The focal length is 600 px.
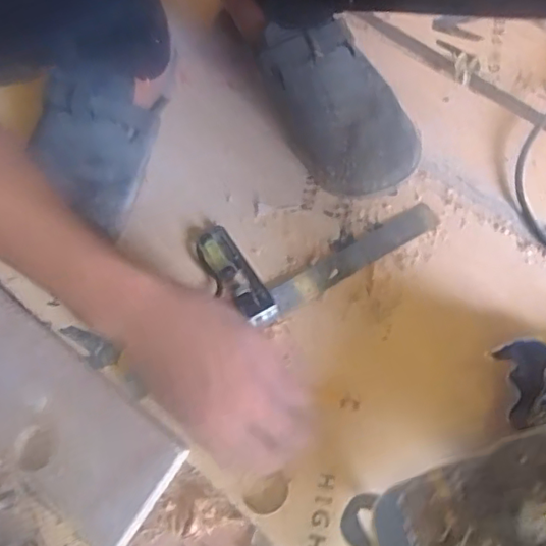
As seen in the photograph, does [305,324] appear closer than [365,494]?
No

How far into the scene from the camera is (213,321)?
0.397 meters

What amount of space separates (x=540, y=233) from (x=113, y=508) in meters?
0.415

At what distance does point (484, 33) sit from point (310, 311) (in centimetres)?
40.0

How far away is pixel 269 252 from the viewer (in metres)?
0.539

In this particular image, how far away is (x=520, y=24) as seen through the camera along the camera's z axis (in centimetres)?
67.7

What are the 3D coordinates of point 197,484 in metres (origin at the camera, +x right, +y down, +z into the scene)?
(-0.058, 0.164, 0.477)

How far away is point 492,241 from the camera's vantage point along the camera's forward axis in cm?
52.8

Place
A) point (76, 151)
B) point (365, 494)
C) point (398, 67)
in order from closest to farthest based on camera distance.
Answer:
1. point (365, 494)
2. point (76, 151)
3. point (398, 67)

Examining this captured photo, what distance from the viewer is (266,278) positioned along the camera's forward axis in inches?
20.65

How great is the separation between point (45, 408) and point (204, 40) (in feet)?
1.350

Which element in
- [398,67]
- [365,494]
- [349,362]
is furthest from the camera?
[398,67]

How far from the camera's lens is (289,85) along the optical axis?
553 millimetres

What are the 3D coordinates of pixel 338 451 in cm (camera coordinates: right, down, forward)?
(5.0, 13.4, 45.3)

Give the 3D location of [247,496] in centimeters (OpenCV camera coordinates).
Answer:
(-1.8, 16.4, 44.9)

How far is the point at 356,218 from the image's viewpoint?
1.806 feet

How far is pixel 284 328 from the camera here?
19.71 inches

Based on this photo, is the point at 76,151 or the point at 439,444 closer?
the point at 439,444

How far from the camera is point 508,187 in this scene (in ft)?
1.811

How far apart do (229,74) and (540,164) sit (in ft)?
1.073

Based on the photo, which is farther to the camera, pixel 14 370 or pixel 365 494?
pixel 14 370

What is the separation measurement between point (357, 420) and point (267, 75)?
323 millimetres

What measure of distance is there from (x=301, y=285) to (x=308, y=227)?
61mm
